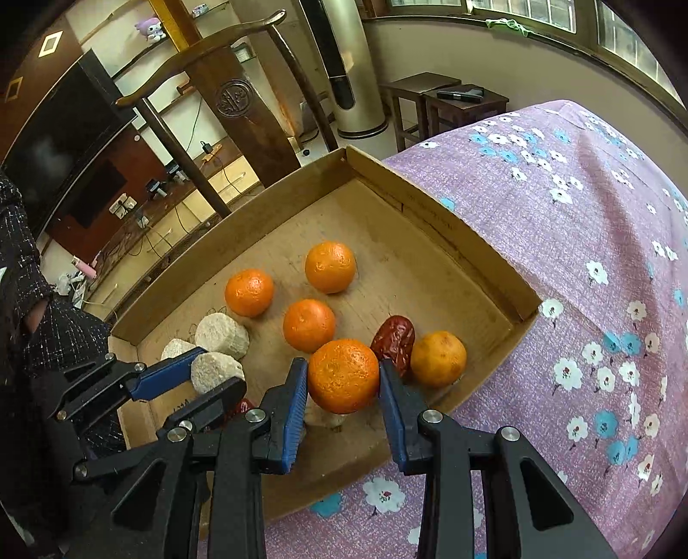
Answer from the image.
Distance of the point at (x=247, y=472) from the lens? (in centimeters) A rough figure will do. ~5 cm
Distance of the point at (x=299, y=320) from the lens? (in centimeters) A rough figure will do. ~16 cm
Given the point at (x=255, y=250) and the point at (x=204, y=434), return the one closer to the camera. The point at (x=204, y=434)
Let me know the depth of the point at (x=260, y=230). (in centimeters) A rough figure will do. ~23 cm
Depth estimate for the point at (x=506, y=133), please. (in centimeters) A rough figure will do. ~24 cm
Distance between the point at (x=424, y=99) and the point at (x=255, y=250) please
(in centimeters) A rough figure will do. ~122 cm
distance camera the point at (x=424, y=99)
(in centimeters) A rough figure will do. ~93 cm
